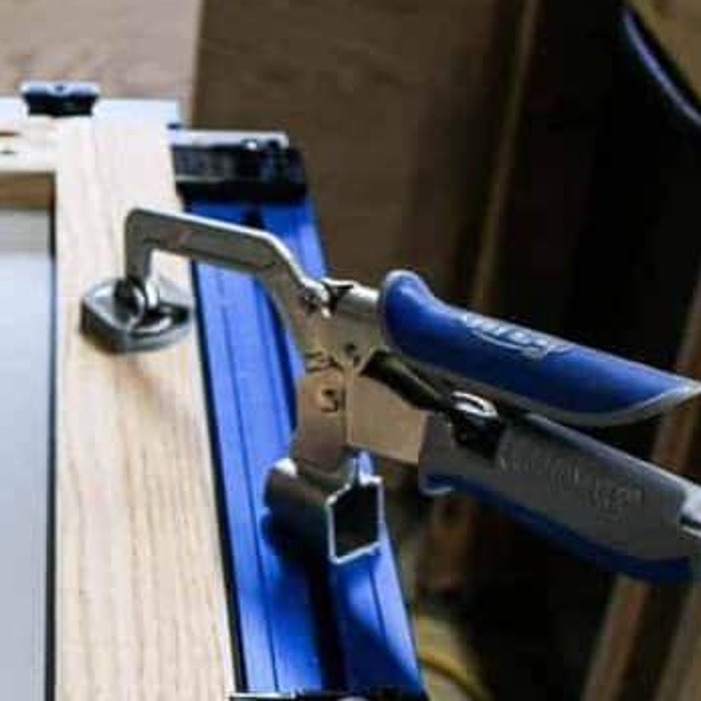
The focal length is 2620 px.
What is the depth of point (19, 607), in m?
1.057
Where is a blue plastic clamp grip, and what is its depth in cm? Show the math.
Position in the image: (522, 362)
Opposite edges: (380, 312), (687, 398)
Apparent size = sqrt((687 - 380)^2 + (398 - 312)^2) = 319 px
Actual size ≈ 11.7 cm
Depth = focal length * actual size / apparent size = 2620 * 11.7 / 319 = 96.1 cm
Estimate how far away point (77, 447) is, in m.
1.121
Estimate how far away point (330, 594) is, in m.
1.069
